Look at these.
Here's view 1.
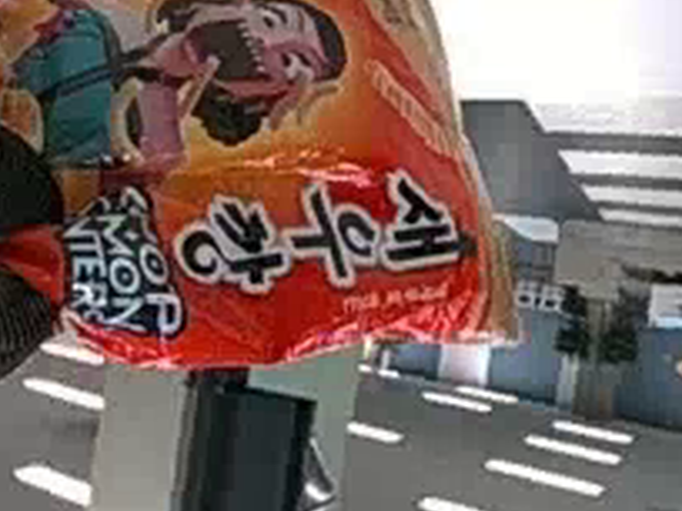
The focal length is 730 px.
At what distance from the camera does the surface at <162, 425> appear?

2.55 metres

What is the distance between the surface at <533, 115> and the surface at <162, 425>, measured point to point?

2.07 metres

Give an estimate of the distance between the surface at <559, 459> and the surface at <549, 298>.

5.03 metres

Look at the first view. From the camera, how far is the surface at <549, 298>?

14.11 metres

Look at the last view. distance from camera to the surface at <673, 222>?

5.63 metres

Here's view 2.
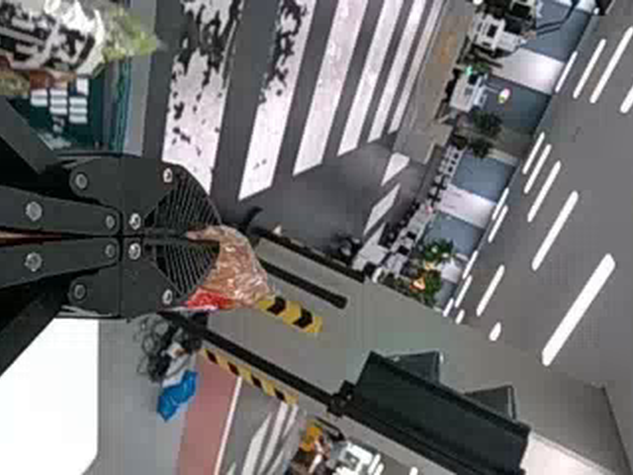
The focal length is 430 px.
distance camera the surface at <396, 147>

6.52 metres

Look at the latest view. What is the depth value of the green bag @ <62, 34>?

0.35 metres

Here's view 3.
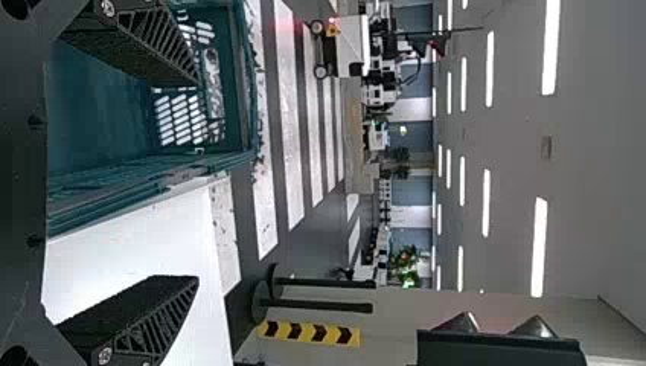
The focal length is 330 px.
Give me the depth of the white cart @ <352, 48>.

4.11 metres

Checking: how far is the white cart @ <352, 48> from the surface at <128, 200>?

4.26 metres

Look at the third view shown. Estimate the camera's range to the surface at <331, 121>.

5.43 metres

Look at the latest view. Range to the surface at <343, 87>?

6.46 metres

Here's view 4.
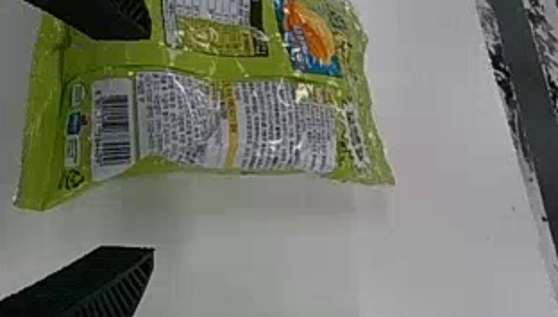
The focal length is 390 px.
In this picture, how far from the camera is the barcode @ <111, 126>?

0.20 metres

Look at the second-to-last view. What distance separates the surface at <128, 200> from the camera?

0.24 metres

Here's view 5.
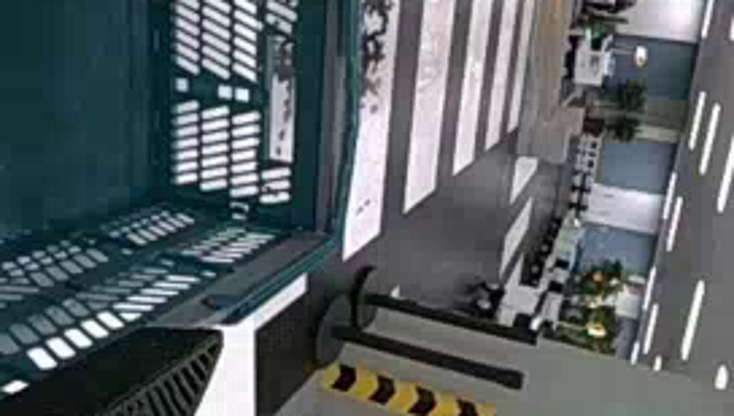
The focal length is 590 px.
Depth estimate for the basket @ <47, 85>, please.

0.36 metres

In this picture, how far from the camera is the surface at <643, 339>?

12.29 metres

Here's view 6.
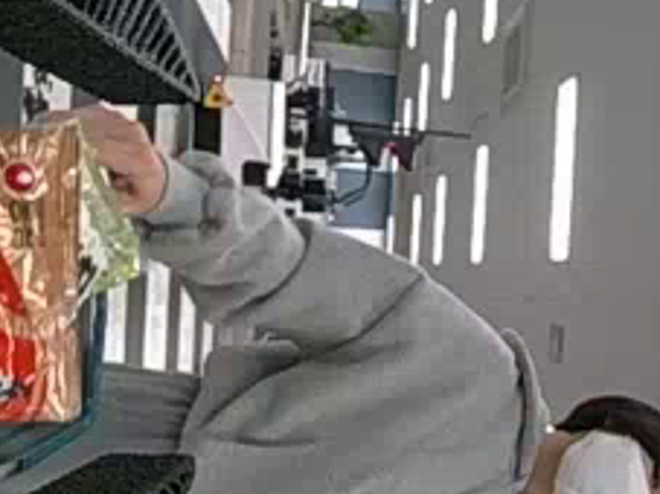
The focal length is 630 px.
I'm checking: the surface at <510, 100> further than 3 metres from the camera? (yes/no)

yes

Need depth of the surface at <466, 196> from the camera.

7.36 metres

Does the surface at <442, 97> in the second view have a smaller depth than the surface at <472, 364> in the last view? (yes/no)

no

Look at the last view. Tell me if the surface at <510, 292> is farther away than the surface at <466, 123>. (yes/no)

no

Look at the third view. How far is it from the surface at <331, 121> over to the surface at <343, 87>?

1.37 metres

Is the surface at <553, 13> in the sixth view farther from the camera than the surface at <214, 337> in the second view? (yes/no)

yes

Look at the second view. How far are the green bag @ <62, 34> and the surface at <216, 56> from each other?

1.78 metres

